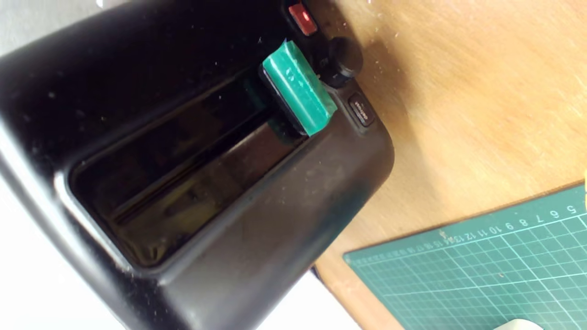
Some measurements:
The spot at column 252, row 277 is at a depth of 21.6 cm.
